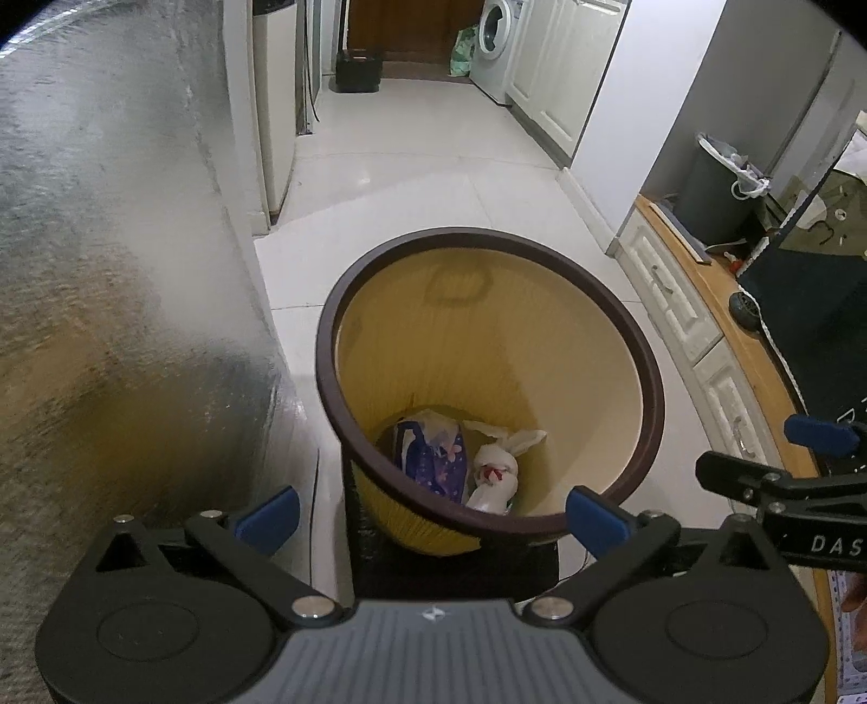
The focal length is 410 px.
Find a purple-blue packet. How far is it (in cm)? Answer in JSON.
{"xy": [428, 441], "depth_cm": 40.4}
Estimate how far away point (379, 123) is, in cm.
151.3
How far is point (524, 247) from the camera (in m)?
0.325
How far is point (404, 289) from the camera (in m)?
0.334
